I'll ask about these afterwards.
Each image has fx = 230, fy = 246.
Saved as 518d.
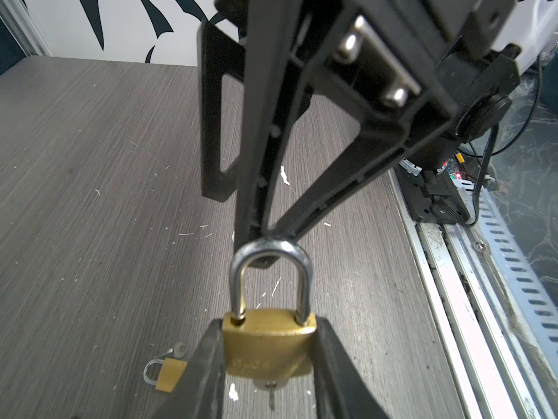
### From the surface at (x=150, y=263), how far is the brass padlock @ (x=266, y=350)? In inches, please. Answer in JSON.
{"value_in": 8.3}

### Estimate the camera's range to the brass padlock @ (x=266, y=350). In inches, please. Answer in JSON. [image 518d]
{"value_in": 3.4}

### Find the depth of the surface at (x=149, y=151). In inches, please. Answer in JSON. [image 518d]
{"value_in": 13.4}

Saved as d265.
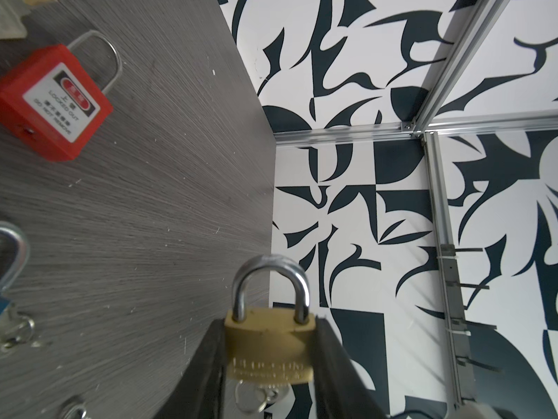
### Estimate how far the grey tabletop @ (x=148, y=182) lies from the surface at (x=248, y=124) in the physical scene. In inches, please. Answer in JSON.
{"value_in": 12.0}

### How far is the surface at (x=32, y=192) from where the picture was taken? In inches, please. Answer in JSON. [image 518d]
{"value_in": 11.3}

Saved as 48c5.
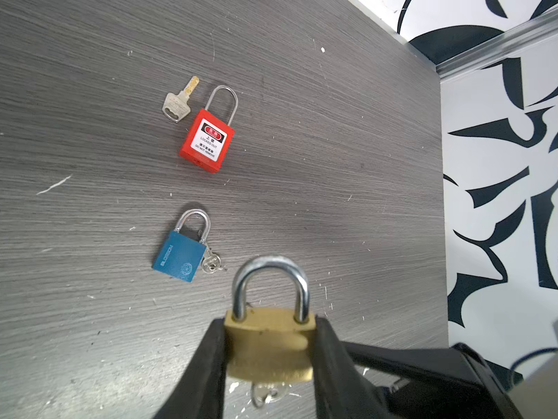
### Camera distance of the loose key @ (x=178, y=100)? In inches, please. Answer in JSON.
{"value_in": 8.8}

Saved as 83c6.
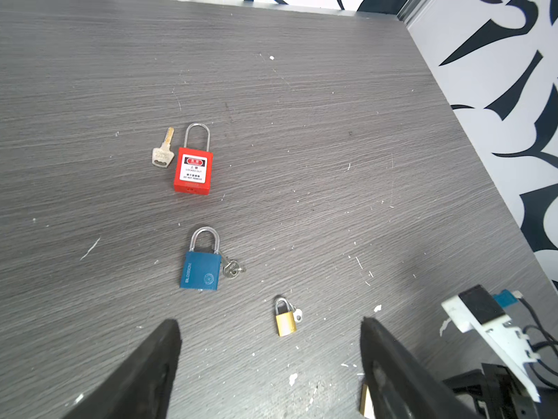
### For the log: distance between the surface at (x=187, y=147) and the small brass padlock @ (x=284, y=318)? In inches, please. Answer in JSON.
{"value_in": 8.8}

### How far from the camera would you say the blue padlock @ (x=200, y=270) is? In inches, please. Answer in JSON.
{"value_in": 9.5}

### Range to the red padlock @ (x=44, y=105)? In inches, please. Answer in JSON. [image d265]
{"value_in": 4.3}

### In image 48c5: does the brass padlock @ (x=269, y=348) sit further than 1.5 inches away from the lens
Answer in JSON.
{"value": true}

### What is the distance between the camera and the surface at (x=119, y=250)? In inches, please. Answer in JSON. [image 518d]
{"value_in": 10.0}

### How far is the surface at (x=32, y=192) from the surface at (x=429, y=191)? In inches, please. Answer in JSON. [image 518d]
{"value_in": 20.3}

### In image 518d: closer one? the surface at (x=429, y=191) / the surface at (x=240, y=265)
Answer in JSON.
{"value": "surface at (x=240, y=265)"}

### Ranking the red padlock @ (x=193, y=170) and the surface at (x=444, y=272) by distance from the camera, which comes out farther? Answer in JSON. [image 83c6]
{"value": "surface at (x=444, y=272)"}

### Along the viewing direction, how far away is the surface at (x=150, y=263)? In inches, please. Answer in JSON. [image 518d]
{"value_in": 9.8}

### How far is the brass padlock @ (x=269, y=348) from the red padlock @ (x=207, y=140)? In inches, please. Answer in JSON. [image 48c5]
{"value_in": 7.3}

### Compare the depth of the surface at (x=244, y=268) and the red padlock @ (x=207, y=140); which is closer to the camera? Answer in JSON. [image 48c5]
{"value": "surface at (x=244, y=268)"}

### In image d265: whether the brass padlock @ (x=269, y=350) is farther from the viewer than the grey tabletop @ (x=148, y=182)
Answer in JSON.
{"value": false}

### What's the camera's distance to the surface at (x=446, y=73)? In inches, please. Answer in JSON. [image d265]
{"value_in": 19.5}

